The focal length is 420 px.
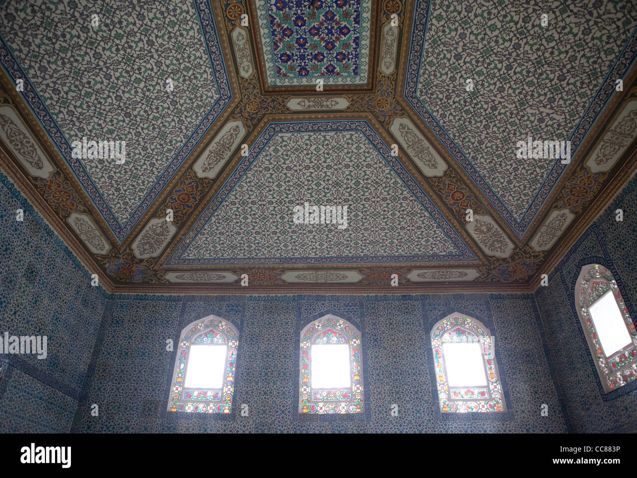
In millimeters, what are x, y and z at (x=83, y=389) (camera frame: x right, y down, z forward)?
(-3023, 1933, 5368)

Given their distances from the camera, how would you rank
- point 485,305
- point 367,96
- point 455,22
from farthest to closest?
point 485,305
point 367,96
point 455,22

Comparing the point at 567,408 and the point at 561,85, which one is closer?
the point at 561,85

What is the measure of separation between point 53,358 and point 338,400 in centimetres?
346

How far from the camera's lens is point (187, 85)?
14.2ft

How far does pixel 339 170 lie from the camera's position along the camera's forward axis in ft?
16.9

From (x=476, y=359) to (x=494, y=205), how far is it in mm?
2089

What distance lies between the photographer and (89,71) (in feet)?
12.8

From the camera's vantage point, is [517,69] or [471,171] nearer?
[517,69]

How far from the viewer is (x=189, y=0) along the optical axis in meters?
3.81

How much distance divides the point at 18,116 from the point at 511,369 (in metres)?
6.25

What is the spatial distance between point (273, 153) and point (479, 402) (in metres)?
4.06

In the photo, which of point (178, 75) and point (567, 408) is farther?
point (567, 408)

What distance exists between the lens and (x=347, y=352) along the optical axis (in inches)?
227

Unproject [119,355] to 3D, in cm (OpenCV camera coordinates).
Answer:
(-270, 158, 564)

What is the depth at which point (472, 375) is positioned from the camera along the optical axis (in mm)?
5507

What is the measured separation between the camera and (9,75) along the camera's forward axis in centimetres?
364

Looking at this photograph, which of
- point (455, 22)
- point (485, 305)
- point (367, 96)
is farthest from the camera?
point (485, 305)

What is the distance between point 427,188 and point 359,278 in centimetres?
170

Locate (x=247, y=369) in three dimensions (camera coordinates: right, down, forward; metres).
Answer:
(-0.96, 1.74, 5.57)

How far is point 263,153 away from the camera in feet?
16.7

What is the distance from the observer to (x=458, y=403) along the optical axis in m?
5.30

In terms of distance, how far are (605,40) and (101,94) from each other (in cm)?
466
